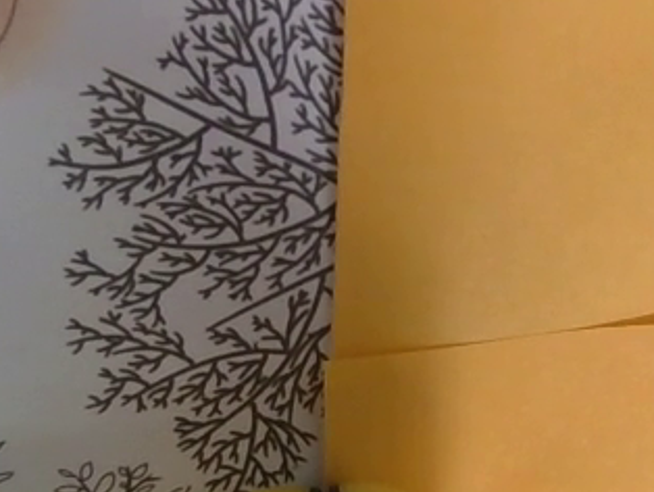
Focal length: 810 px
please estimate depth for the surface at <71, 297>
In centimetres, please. 8cm.
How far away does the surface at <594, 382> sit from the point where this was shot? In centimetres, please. 10cm.
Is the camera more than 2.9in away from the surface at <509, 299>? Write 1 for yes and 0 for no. 1
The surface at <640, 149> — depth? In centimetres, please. 9cm.
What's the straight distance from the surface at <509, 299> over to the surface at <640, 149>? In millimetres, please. 22mm.
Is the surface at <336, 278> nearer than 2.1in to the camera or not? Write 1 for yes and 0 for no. 0
